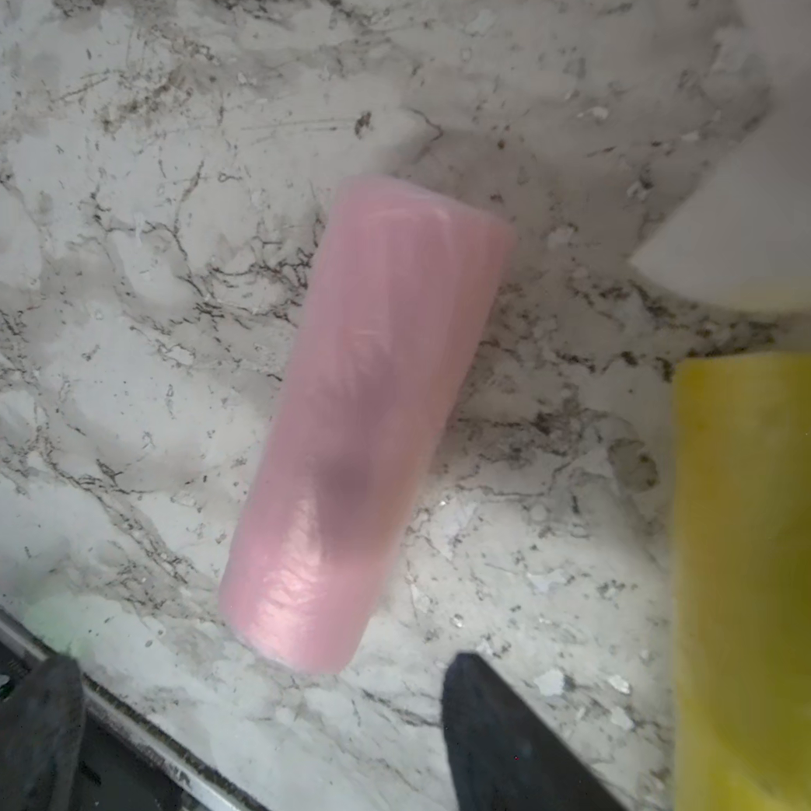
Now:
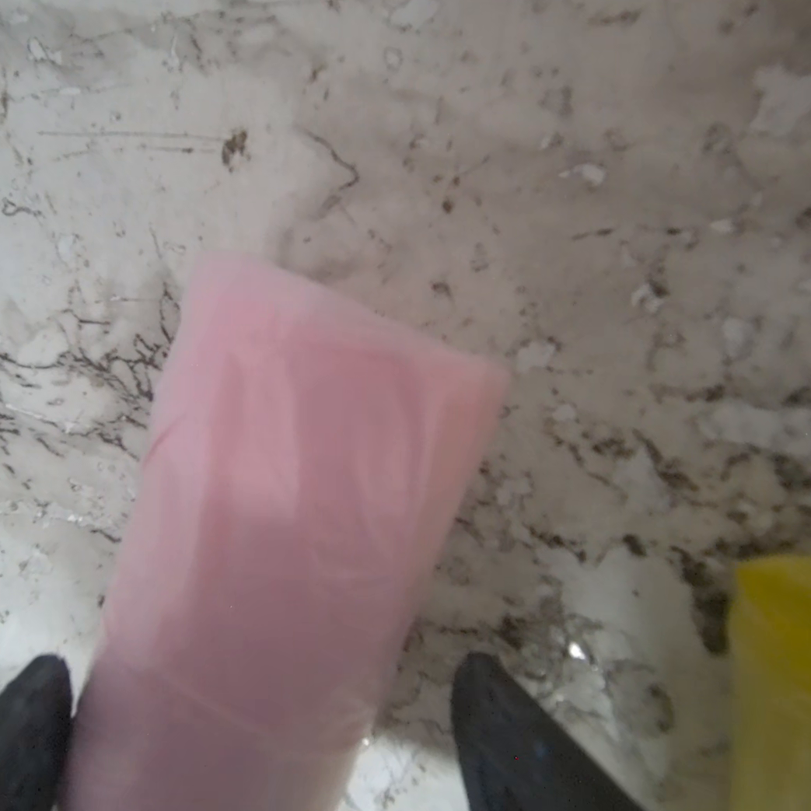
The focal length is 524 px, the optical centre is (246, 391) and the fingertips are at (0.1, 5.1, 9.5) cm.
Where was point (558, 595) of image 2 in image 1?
[576, 396]
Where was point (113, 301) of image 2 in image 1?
[284, 228]
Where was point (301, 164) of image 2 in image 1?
[405, 129]
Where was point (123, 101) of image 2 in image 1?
[293, 103]
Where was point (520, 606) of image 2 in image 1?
[549, 405]
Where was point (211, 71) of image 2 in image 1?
[349, 78]
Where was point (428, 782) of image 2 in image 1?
[484, 528]
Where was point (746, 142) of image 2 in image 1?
[708, 79]
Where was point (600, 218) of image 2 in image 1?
[605, 141]
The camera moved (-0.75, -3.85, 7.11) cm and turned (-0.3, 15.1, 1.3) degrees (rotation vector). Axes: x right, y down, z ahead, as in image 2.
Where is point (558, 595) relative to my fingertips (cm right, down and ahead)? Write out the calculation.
Match in image 1: (576, 396)
Lens distortion: small
Corrected for the turn = (576, 396) rotated by (0.3, -15.1, -1.3) degrees = (407, 388)
Parallax in y = 388 - 595 = -207 px
Pixels from centre = 388 - 391 = -3 px
Depth = (focal length × move down - pixels from centre × move ahead) / parallax = (524 × (-3.85) - (-3) × 7.11) / (-207) = (-2017.4 - (-21.33)) / (-207) = -1996.07 / (-207) = 9.6 cm
Right of the camera ≈ 5.8 cm
Down from the camera ≈ 3.5 cm
From the fingertips = (right, down, depth) - fingertips = (5.8, 3.5, 9.6) - (0.1, 5.1, 9.5) = (5.7, -1.6, 0.1) cm
Would closing now pinch that exact spot? no
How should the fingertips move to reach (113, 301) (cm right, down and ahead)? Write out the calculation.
Match in image 1: (284, 228)
Lens distortion: small, but non-square pixels can throw off triangulation
Depth by eye ≈ 12.3 cm
Right of the camera = (x - centre x) × depth / focal length = (113 - 246) × 12.3 / 524 = -3.1 cm
Down from the camera = (y - centre y) × depth / focal length = (301 - 391) × 12.3 / 524 = -2.1 cm
From the fingertips = (right, down, depth) - fingertips = (-3.1, -2.1, 12.3) - (0.1, 5.1, 9.5) = (-3.2, -7.2, 2.8) cm
Would closing now pinch that exact spot? no
